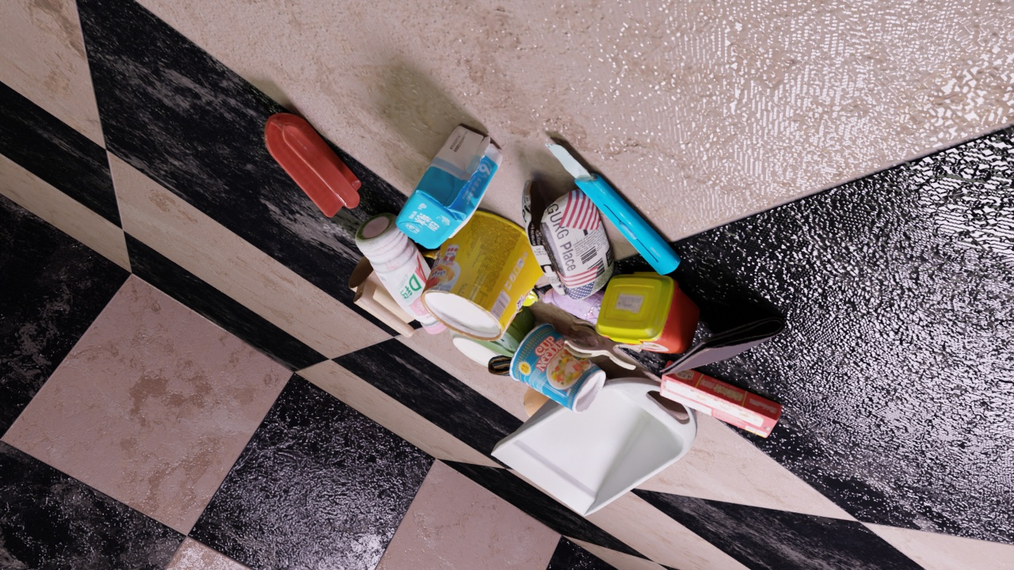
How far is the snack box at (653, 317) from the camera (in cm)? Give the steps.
Opposite edges: (598, 313), (699, 312)
Real span: about 11.0 cm
Apparent span = sqrt((699 - 598)^2 + (313 - 312)^2) = 101 px
Focal length: about 730 px
Depth = focal length * real span / apparent span = 730 * 11.0 / 101 = 79.5 cm
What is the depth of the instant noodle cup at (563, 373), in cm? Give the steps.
Opposite edges: (519, 343), (595, 395)
Real span: about 13.0 cm
Apparent span = sqrt((595 - 519)^2 + (395 - 343)^2) = 92 px
Depth = focal length * real span / apparent span = 730 * 13.0 / 92 = 103.2 cm
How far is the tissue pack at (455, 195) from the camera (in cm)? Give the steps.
Opposite edges: (485, 135), (417, 243)
Real span: about 13.2 cm
Apparent span = sqrt((485 - 417)^2 + (243 - 135)^2) = 128 px
Depth = focal length * real span / apparent span = 730 * 13.2 / 128 = 75.3 cm
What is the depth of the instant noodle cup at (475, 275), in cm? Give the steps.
Opposite edges: (515, 222), (448, 328)
Real span: about 15.1 cm
Apparent span = sqrt((515 - 448)^2 + (328 - 222)^2) = 125 px
Depth = focal length * real span / apparent span = 730 * 15.1 / 125 = 88.2 cm
